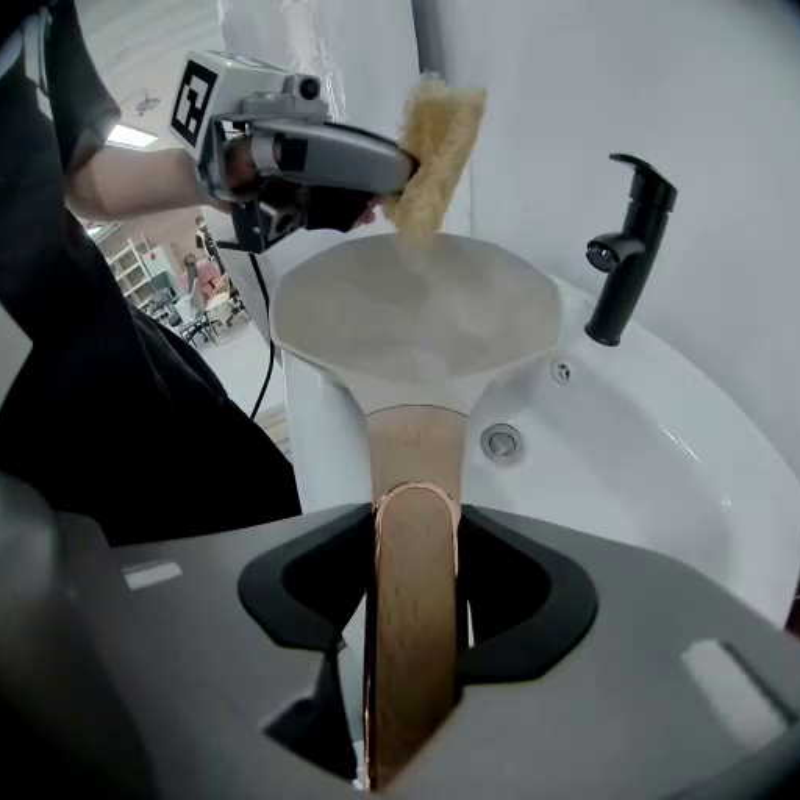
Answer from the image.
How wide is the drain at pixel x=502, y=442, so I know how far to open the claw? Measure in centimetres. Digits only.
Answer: 5.4
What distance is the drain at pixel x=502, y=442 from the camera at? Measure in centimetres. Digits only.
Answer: 28.6
